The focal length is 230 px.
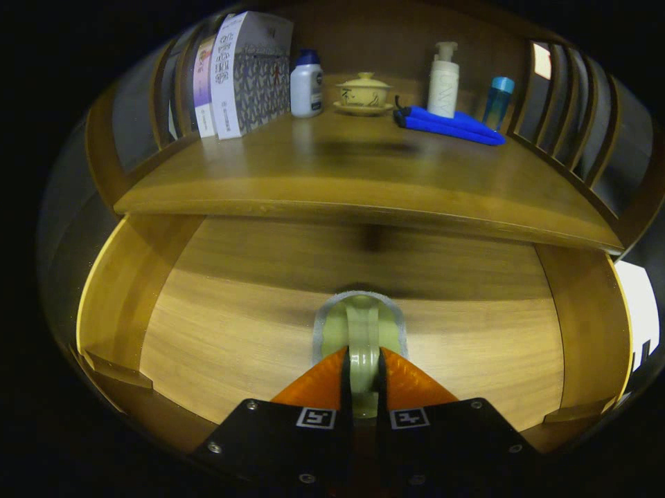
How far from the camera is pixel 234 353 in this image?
176 mm

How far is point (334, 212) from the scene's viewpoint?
0.126 metres

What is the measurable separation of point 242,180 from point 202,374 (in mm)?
202

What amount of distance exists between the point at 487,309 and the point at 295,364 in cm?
19.4

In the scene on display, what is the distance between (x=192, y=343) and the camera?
18.3cm

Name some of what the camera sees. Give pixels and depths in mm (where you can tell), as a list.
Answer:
- folded blue cloth (448, 126): 214 mm
- pump bottle (444, 80)
- blue bottle (498, 103)
- saucer (364, 110): 254 mm
- wooden drawer (240, 332): 191 mm
- blue cap (309, 57)

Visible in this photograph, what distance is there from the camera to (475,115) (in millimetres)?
293

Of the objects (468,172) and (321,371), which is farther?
(468,172)

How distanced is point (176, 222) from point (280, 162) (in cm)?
18.5

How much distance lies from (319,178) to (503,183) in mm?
149

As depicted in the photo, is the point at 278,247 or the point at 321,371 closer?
the point at 321,371

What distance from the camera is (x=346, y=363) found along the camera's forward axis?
11.4 centimetres

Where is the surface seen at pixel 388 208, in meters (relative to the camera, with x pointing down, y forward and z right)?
(-0.026, 0.119, 0.030)

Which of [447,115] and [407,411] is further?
[447,115]

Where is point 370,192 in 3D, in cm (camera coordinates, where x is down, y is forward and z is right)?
(-3.9, 12.9, 2.2)

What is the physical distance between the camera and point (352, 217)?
126 millimetres

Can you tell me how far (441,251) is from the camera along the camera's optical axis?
9.43 inches

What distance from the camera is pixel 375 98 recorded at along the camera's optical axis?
0.779ft
